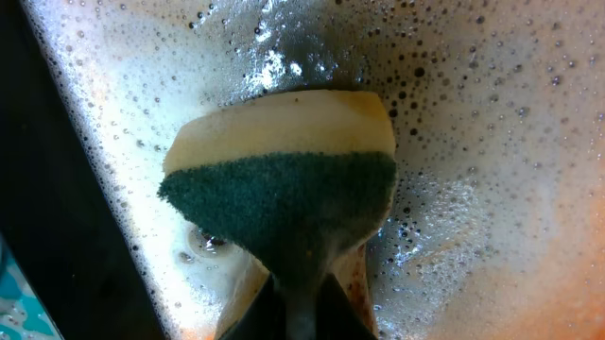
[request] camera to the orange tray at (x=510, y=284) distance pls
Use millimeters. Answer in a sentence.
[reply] The orange tray at (x=510, y=284) has a depth from the camera of 103 mm.
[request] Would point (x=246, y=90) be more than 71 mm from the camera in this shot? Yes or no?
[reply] Yes.
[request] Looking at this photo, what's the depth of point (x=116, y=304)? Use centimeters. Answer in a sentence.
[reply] In this image, the depth of point (x=116, y=304) is roughly 10.9 cm.
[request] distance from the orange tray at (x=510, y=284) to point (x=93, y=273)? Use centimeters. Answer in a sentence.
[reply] Between the orange tray at (x=510, y=284) and point (x=93, y=273), the distance is 14.1 cm.
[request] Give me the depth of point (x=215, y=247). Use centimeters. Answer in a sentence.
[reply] Measured from the camera, point (x=215, y=247) is 10.8 cm away.
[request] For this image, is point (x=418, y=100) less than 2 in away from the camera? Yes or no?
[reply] No.
